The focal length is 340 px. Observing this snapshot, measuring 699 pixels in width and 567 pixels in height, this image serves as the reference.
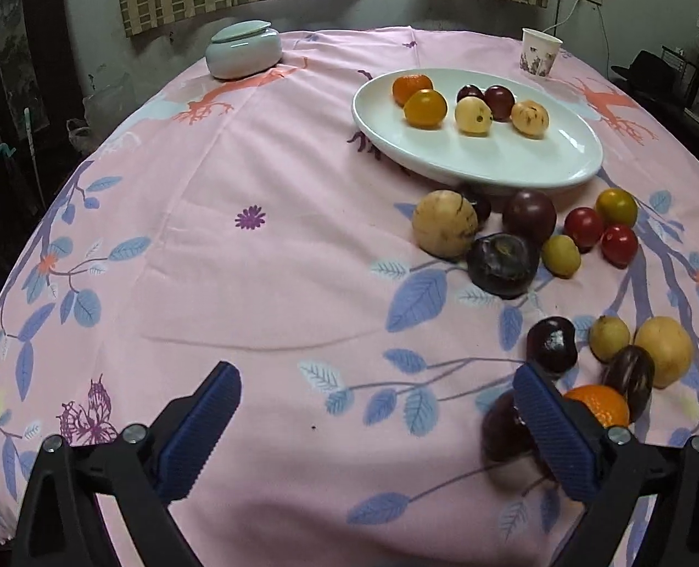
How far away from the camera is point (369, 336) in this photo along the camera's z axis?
0.596 ft

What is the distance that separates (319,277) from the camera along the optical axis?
210mm

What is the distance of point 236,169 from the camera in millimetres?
290

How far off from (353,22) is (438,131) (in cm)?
99.9

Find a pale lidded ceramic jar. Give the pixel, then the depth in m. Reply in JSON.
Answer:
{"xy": [243, 51], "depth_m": 0.437}

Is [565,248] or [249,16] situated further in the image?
[249,16]

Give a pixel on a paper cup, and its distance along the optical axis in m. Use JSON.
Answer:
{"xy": [539, 52], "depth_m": 0.385}

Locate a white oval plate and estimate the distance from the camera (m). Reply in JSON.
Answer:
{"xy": [557, 150], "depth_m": 0.281}

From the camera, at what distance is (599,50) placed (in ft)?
2.720

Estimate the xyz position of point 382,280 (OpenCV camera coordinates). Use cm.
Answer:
(2.0, -0.2, 20.4)

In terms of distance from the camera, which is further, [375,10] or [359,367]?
[375,10]

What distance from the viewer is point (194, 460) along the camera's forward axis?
0.253 ft

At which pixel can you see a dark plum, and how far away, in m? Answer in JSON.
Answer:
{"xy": [504, 432], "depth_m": 0.124}

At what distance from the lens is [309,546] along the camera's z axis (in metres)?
0.111

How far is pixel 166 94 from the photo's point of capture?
44.3 cm

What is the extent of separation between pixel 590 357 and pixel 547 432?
11.5 centimetres

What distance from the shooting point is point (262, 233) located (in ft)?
0.781

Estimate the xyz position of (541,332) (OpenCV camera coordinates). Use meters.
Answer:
(0.099, 0.027, 0.155)

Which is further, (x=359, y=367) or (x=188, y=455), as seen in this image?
(x=359, y=367)

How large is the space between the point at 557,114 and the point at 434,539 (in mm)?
415

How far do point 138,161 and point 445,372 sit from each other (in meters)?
0.385

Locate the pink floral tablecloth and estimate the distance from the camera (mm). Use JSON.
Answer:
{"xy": [243, 270], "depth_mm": 217}
